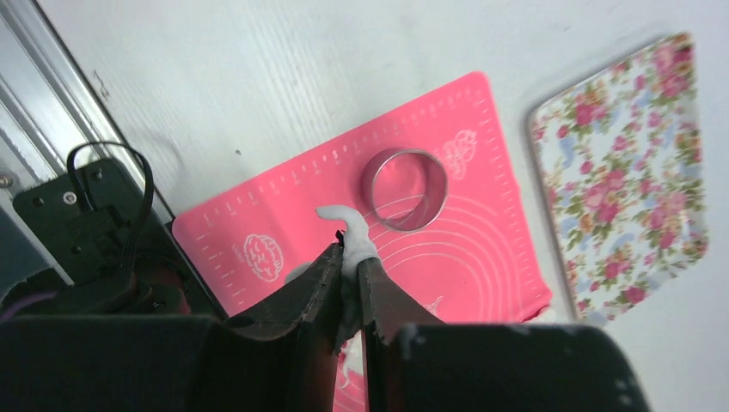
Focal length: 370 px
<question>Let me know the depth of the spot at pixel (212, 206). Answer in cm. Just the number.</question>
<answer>29.5</answer>
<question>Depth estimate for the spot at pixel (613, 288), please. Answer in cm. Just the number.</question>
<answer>46.1</answer>
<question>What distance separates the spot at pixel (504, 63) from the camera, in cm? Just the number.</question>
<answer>34.3</answer>
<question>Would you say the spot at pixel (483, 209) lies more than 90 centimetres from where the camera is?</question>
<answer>no</answer>
